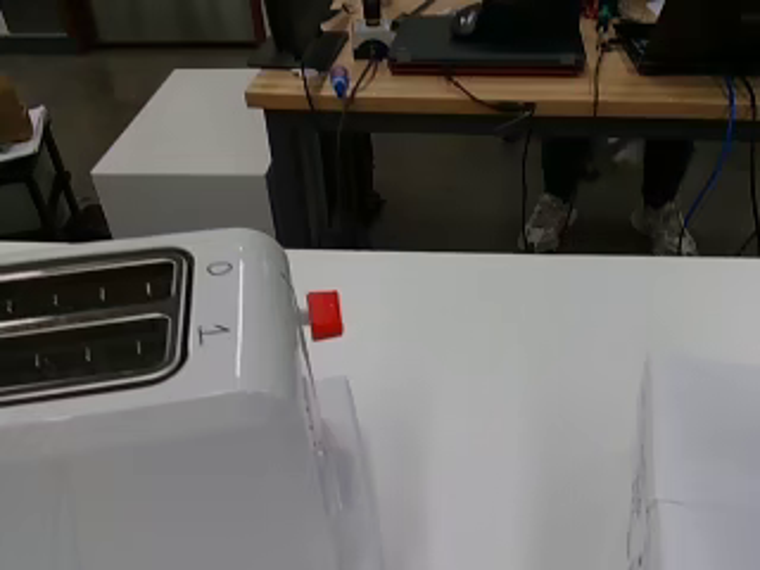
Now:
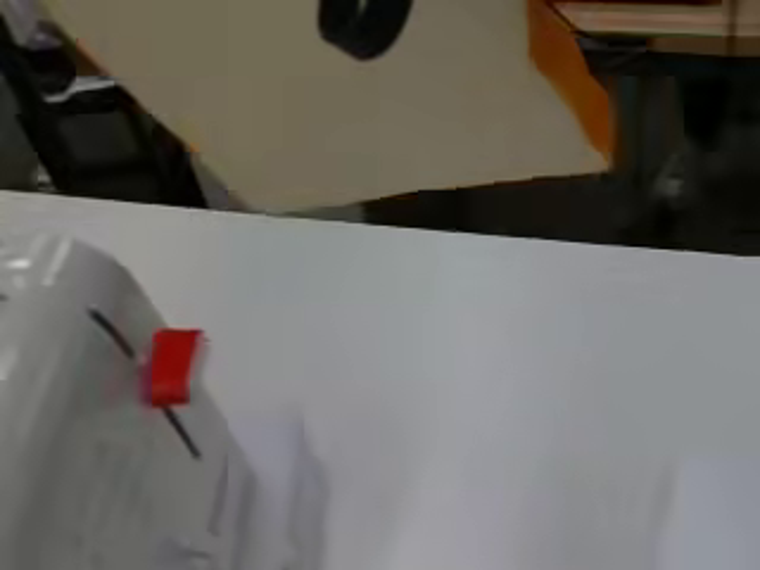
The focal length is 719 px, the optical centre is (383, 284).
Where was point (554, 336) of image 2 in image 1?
[530, 320]
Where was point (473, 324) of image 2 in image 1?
[468, 317]
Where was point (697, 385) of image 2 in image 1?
[638, 344]
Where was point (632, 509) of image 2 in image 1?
[613, 428]
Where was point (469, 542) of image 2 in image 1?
[503, 464]
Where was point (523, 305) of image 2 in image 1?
[502, 301]
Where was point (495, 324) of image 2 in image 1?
[484, 316]
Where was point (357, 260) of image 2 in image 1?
[363, 277]
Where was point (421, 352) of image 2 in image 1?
[433, 340]
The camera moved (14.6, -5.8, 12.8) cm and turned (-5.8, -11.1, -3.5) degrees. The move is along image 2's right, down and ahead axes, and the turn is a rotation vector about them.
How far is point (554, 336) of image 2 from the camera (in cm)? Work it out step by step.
Same point in image 1: (530, 320)
Lens distortion: small
With the camera's turn undone = (530, 320) rotated by (5.8, 11.1, 3.5) degrees = (683, 261)
Disparity in x = 683 - 554 = 129 px
Pixels from centre = 683 - 383 = 300 px
Depth = (focal length · move right - pixels from centre · move ahead) / disparity = (719 · 14.6 - 300 · 12.8) / 129 = (10497.4 - 3840) / 129 = 6657.4 / 129 = 51.6 cm
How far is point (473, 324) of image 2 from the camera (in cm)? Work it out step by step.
Same point in image 1: (468, 317)
Lens distortion: small
With the camera's turn undone = (468, 317) rotated by (5.8, 11.1, 3.5) degrees = (614, 254)
Disparity in x = 614 - 473 = 141 px
Pixels from centre = 614 - 383 = 231 px
Depth = (focal length · move right - pixels from centre · move ahead) / disparity = (719 · 14.6 - 231 · 12.8) / 141 = (10497.4 - 2956.8) / 141 = 7540.6 / 141 = 53.5 cm
